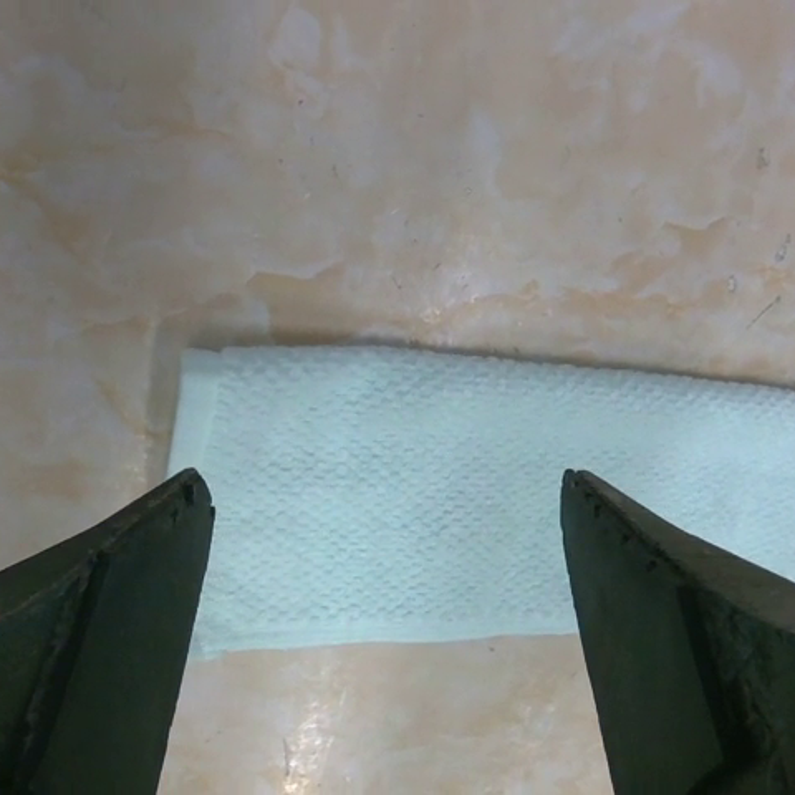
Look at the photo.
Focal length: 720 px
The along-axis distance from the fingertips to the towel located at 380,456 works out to 6.9 centimetres.
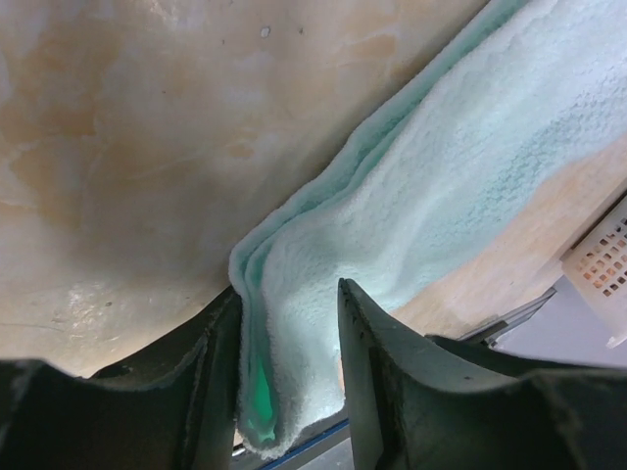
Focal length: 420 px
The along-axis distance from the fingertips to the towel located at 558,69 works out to 6.6 centimetres.
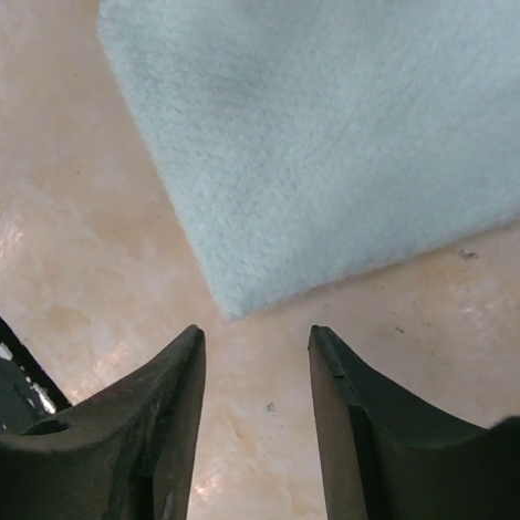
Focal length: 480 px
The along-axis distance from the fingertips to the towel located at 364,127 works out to 6.3 centimetres.
